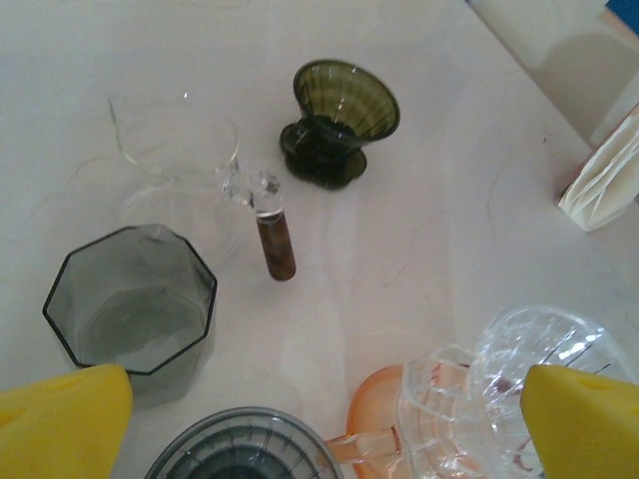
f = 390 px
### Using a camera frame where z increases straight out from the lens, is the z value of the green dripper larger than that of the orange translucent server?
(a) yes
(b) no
(a)

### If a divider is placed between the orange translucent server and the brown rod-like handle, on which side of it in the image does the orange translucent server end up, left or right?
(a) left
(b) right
(b)

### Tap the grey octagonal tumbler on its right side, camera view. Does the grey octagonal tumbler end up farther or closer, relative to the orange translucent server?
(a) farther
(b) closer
(a)

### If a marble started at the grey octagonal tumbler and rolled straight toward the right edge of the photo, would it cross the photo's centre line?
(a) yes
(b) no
(a)

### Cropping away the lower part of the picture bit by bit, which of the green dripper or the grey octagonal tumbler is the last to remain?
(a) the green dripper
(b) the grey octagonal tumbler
(a)

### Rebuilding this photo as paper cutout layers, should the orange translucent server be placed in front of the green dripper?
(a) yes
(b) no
(a)

